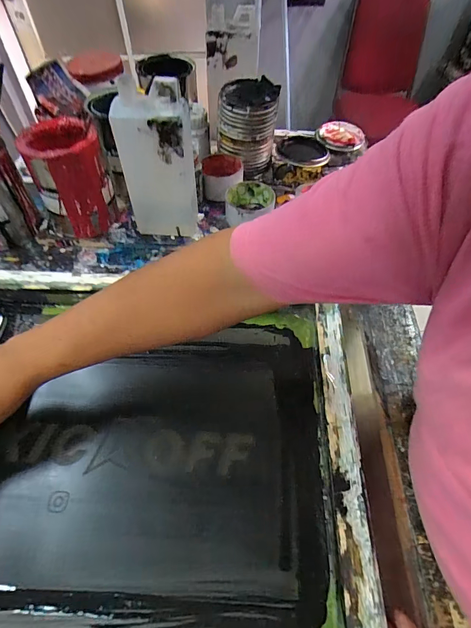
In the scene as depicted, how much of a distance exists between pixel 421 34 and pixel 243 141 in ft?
7.023

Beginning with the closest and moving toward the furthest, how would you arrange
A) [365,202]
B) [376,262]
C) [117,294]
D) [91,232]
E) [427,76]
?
[365,202], [376,262], [117,294], [91,232], [427,76]

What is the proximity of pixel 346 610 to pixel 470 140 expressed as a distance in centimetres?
35.0

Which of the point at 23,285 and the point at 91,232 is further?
the point at 91,232

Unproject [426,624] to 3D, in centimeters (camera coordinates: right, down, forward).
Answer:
(17.5, 28.4, 32.7)

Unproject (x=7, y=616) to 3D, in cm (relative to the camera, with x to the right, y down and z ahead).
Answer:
(-20.3, 26.9, 31.9)

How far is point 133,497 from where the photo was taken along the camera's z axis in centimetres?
37.6

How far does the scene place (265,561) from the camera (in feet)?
1.144

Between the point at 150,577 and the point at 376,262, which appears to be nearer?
the point at 376,262

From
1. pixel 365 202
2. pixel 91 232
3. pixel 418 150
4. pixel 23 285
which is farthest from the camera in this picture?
pixel 91 232

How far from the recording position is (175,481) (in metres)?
0.384

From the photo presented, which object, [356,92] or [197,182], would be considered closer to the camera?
[197,182]

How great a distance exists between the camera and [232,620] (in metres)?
0.319

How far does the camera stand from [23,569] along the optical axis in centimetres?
34.0

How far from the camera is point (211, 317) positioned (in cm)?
33.4

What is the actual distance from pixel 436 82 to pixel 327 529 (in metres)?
2.748

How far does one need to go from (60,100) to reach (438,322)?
64.3 centimetres

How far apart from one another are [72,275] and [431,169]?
45.3 cm

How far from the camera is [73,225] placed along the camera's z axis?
0.570 metres

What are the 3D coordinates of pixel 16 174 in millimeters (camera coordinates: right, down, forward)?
(-330, -210, 539)

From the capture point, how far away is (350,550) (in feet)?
1.044

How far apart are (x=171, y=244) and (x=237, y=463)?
36.0 cm

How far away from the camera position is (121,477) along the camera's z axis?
1.264 ft
